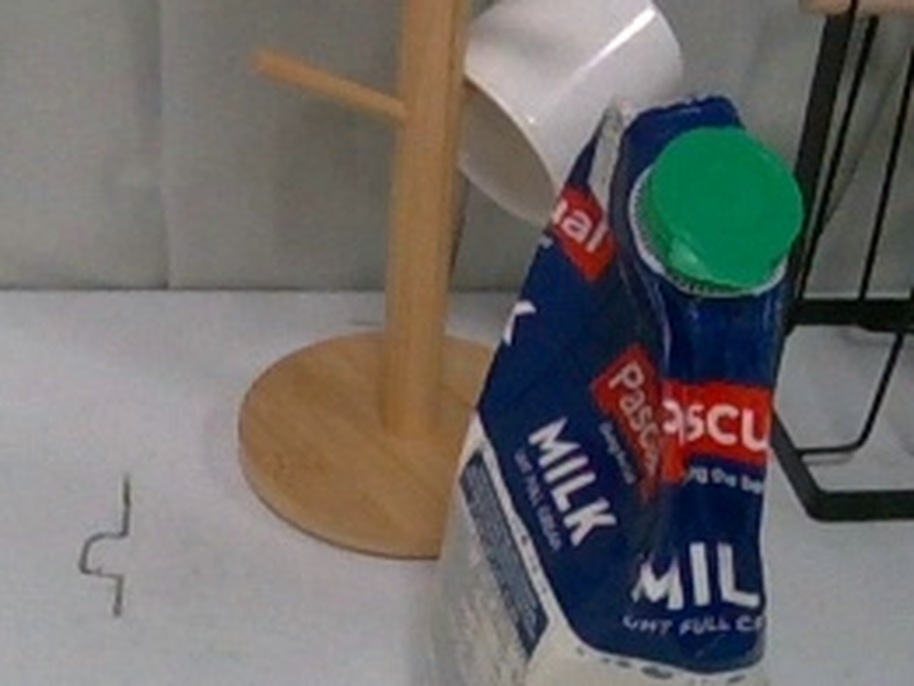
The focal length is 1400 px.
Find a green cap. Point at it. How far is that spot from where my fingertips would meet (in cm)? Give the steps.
Where the fingertips would meet: at (395, 582), depth ≈ 10.2 cm
Green cap: at (719, 197), depth ≈ 26.4 cm
Forward = object depth − fingertip depth = 26.4 − 10.2 = 16.2 cm
Right of the fingertips ≈ 7.6 cm
Down from the fingertips ≈ -3.8 cm
Straight-line distance = √(forward² + right² + down²) = √(16.2² + 7.6² + (-3.8)²) = 18.3 cm
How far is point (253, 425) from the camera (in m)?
0.51
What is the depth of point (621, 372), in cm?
32.1
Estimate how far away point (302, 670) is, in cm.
43.0
